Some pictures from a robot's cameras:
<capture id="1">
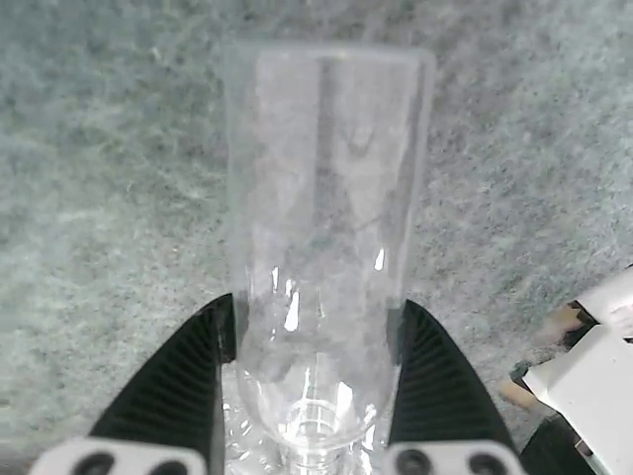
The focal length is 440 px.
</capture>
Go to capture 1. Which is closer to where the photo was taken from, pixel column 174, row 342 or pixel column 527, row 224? Pixel column 174, row 342
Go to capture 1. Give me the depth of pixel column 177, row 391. Around 92mm
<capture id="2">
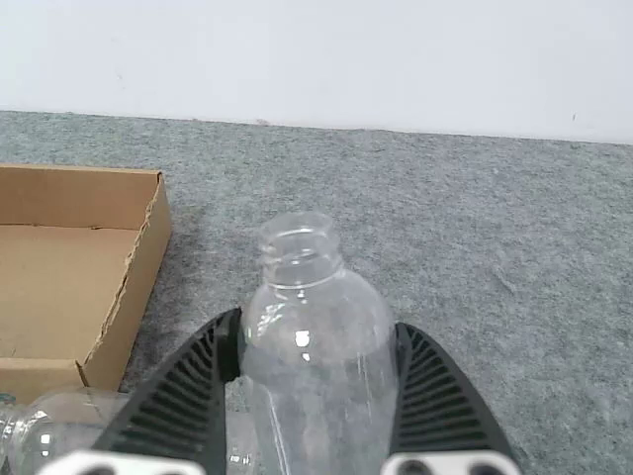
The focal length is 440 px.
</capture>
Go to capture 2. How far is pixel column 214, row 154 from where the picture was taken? Around 415mm
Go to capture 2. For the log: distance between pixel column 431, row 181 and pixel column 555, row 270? Around 130mm
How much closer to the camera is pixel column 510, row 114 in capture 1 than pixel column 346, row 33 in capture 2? 260mm
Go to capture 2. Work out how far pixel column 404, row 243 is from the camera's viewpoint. Around 347mm
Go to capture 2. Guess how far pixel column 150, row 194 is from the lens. Around 310mm
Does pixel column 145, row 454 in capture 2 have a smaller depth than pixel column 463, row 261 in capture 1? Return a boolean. True
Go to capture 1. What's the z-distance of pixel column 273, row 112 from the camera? Around 118mm
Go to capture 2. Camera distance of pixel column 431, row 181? Around 410mm
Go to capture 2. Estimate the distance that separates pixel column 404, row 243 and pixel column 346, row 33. Around 207mm
